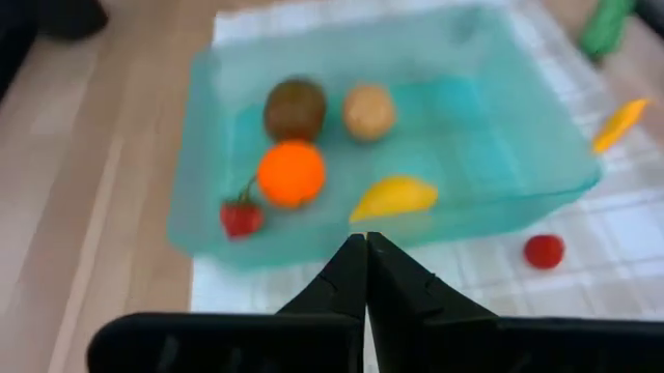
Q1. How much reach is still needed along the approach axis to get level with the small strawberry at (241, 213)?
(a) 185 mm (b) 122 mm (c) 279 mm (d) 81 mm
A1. b

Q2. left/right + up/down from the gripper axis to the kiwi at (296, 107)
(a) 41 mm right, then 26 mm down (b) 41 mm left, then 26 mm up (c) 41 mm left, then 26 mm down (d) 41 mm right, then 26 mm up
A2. b

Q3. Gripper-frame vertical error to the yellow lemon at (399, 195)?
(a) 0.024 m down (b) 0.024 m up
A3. a

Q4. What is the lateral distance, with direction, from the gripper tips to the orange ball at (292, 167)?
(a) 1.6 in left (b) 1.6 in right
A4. a

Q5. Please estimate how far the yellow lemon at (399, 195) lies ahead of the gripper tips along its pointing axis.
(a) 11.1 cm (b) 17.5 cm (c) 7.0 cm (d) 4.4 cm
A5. a

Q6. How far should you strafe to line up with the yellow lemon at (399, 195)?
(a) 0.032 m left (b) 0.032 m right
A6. b

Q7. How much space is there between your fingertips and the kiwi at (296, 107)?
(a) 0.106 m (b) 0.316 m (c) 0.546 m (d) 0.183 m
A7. d

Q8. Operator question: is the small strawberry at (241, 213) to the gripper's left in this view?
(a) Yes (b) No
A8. a

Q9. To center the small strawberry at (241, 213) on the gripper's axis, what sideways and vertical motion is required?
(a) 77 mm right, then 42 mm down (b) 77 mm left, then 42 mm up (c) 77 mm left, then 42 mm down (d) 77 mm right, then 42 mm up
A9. c

